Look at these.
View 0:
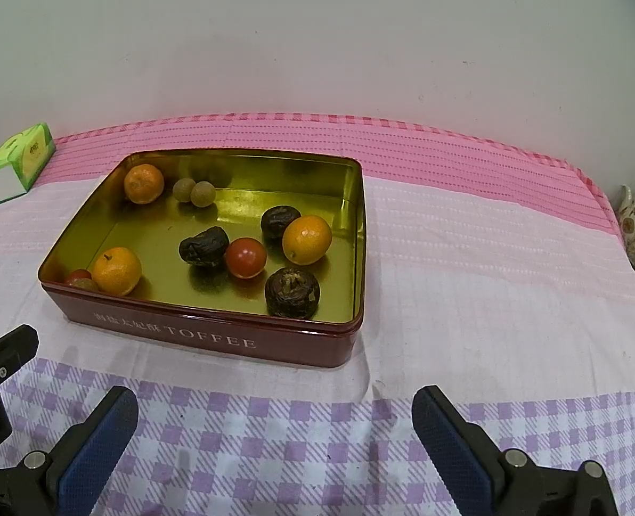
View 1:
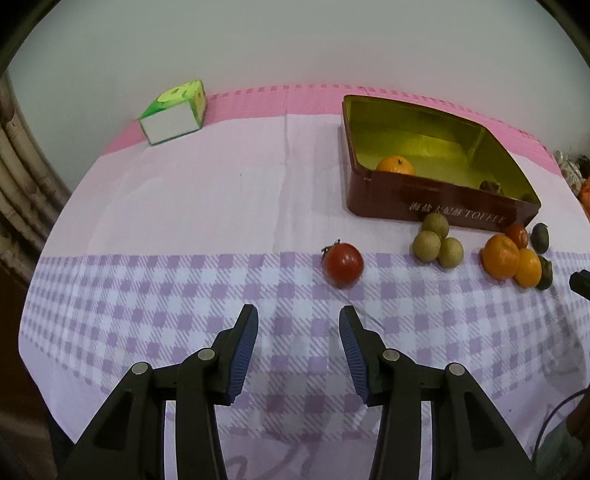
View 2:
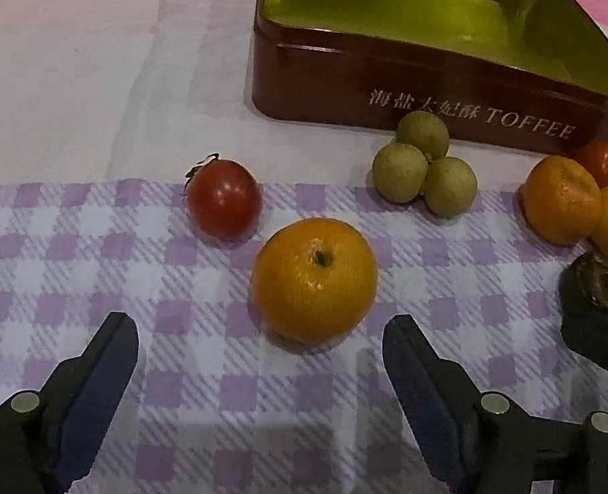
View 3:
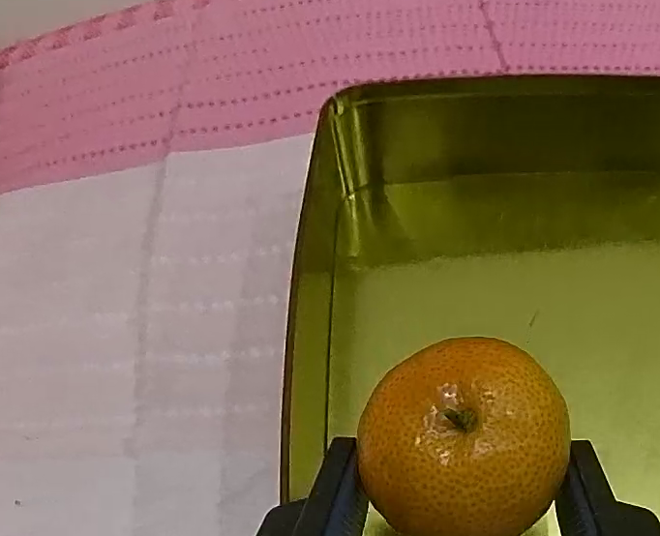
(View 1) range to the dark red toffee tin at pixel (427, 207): 17.7 cm
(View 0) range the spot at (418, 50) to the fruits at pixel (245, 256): 38.7 cm
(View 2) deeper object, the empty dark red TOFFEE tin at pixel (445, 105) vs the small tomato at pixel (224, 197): The empty dark red TOFFEE tin
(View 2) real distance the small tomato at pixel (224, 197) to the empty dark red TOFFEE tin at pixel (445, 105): 11.3 cm
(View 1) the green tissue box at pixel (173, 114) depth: 28.7 cm
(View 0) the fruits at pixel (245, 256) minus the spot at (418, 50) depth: -14.6 cm
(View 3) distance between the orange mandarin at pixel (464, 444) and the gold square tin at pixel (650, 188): 16.1 cm
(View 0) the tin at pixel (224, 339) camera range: 19.2 cm
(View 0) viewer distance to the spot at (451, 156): 41.5 cm
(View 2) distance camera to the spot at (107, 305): 13.9 cm
